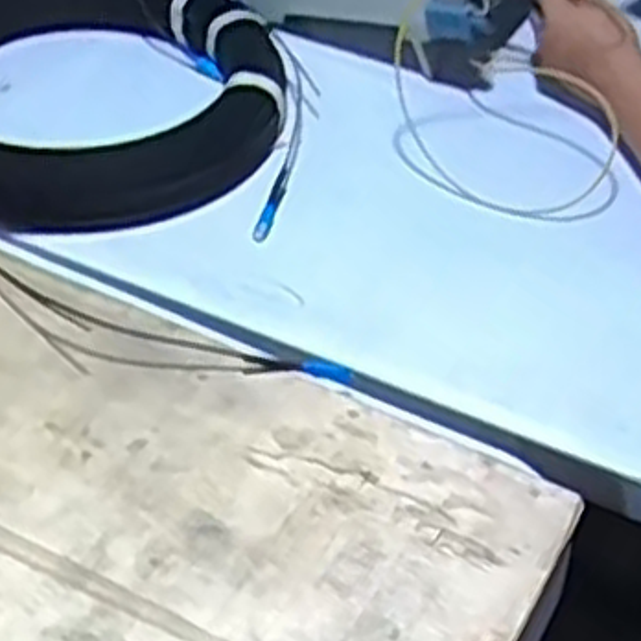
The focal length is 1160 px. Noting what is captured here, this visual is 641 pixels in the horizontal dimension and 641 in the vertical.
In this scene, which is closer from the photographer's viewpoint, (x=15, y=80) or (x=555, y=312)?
(x=555, y=312)

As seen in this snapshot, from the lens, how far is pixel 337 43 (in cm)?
110.8

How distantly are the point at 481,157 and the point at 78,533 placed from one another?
0.491 metres

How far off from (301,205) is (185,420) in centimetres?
25.1

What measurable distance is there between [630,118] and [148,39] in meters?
0.439

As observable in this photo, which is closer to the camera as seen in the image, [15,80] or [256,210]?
[256,210]

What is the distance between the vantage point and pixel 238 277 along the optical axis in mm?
878

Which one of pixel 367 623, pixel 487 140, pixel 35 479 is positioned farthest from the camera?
pixel 487 140

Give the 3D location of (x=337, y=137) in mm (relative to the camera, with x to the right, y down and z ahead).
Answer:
(15, -150, 976)

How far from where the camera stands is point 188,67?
3.505ft

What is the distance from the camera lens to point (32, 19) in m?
1.107

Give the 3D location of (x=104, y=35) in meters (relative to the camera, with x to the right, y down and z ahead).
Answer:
(-0.193, -0.254, 1.085)

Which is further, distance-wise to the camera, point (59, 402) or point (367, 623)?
point (59, 402)

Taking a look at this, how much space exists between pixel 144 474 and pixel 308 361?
14.9 cm

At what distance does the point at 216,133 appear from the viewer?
96.8 cm

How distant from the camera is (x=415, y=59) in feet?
3.546

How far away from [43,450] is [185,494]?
94 mm

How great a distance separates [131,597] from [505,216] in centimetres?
46.1

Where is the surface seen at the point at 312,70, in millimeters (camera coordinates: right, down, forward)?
(-6, -219, 1047)

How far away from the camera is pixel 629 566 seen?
1.343 meters

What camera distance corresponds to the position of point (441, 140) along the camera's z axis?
3.191ft

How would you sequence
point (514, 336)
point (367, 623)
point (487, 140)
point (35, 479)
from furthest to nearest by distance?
point (487, 140), point (514, 336), point (35, 479), point (367, 623)

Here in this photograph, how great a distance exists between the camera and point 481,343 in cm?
90.5
